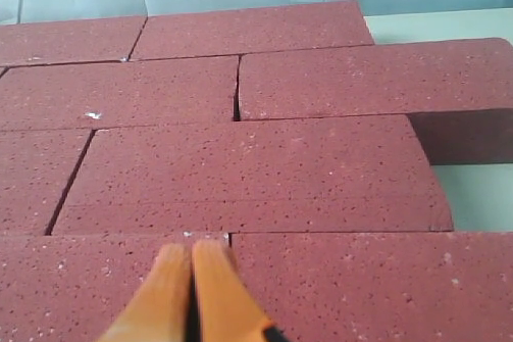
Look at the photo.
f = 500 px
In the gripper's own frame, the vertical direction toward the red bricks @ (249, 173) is down.
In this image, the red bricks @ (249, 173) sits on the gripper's right.
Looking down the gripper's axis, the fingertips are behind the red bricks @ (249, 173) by 21 centimetres.
